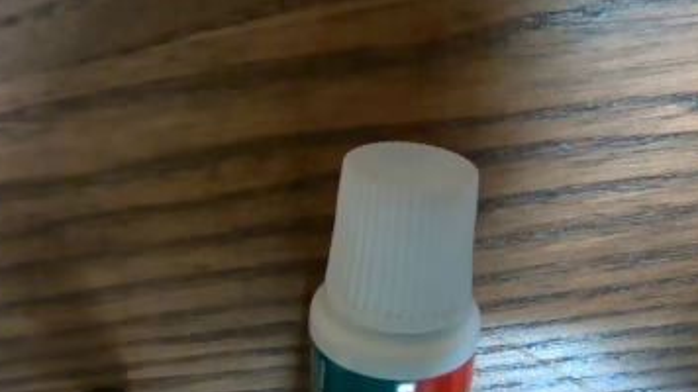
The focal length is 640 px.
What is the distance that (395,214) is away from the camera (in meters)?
0.069

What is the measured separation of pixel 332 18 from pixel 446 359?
0.044m

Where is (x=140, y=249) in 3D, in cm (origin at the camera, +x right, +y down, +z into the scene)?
(-2.9, 0.8, 9.5)

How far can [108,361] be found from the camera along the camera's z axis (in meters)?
0.103

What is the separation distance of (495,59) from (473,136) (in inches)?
0.41

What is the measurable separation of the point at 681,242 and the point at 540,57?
0.034 metres

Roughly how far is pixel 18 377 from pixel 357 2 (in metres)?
0.078

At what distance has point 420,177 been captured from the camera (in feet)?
0.229

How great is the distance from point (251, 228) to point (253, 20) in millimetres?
28

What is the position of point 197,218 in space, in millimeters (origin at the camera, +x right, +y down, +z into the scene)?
(-21, 3, 92)

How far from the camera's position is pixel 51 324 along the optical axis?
10.1 centimetres

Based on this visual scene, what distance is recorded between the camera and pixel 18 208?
95 millimetres

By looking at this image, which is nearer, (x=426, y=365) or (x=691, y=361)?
(x=426, y=365)

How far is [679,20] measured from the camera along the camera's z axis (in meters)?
0.075

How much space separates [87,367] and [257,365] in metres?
0.026

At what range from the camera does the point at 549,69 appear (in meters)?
0.079

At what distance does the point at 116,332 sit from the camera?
101 millimetres

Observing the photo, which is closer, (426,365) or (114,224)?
(426,365)

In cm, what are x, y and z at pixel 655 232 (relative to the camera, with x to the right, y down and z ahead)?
(4.4, 0.5, 8.5)

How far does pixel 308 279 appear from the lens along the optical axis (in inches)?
3.70
